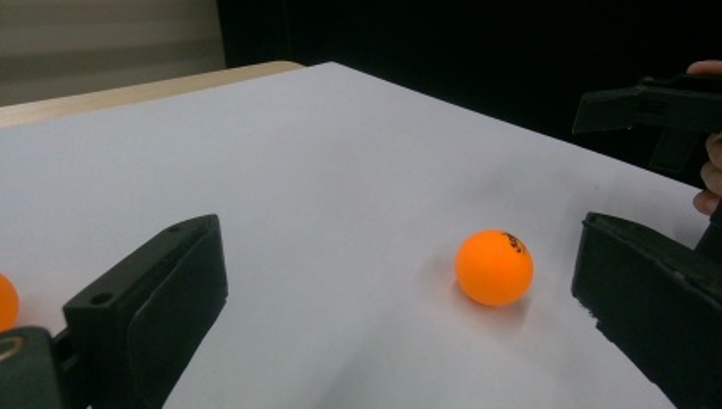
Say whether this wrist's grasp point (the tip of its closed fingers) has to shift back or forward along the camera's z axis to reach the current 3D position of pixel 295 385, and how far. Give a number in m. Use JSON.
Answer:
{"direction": "forward", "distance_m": 0.042}

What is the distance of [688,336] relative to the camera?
0.06 m

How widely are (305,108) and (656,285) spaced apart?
374 millimetres

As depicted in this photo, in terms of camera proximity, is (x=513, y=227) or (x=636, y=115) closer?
(x=636, y=115)

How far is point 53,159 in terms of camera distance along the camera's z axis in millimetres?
266

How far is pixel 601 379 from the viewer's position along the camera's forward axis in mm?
176

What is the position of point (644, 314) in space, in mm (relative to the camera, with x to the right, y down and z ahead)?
(51, 20, 65)

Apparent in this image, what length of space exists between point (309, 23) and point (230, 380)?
122.3 centimetres

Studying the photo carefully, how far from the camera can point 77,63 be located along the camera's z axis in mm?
1239

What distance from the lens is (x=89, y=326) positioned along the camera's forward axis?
52 millimetres

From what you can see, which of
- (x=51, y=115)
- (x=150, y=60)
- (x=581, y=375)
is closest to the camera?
(x=581, y=375)

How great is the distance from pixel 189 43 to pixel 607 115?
1671 mm

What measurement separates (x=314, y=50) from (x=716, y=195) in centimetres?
116.2

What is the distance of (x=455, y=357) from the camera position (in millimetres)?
176

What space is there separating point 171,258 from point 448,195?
250 mm

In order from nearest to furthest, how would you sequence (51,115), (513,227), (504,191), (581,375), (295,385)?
(295,385) < (581,375) < (513,227) < (504,191) < (51,115)

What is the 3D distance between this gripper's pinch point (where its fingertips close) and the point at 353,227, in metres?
0.13

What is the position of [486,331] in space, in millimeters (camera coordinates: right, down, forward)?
(64, 65, 190)

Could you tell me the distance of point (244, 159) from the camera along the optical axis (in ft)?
0.98

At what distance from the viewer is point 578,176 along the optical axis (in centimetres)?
34.7

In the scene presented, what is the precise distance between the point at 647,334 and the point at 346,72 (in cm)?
50.3

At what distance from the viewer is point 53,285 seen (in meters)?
0.18

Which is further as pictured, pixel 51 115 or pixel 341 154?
pixel 51 115

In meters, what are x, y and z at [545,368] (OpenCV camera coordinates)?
(0.089, 0.079, 0.177)

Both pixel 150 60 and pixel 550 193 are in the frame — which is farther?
pixel 150 60

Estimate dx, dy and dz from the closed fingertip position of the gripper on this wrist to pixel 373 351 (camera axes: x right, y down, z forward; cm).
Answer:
(-0.4, 6.2, 6.0)

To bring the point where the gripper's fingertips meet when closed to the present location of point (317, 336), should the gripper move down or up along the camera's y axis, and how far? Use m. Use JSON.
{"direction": "down", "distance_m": 0.056}
